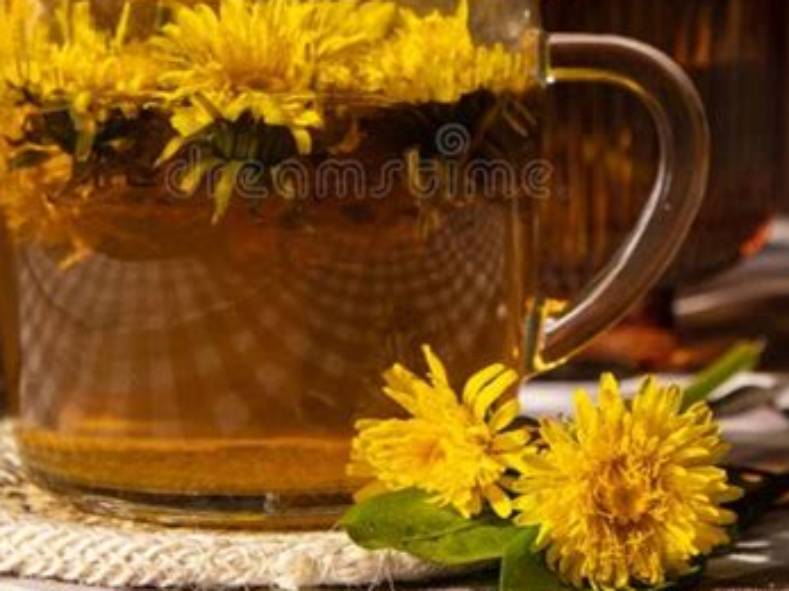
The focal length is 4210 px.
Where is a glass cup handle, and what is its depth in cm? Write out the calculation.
Pixel: (662, 194)
Opposite edges: (587, 344), (646, 44)
Apparent size = √((646 - 587)² + (344 - 44)²) = 306 px
True size ≈ 5.2 cm
Depth = focal length × true size / apparent size = 4210 × 5.2 / 306 = 71.5 cm
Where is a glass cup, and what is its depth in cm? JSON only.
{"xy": [278, 210], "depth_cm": 66.8}
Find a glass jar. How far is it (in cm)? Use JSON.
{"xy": [733, 94], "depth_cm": 82.3}
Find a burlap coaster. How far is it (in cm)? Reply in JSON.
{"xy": [92, 548], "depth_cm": 66.9}
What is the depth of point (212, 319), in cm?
67.3
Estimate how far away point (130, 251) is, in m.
0.676
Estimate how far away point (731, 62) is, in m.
0.822
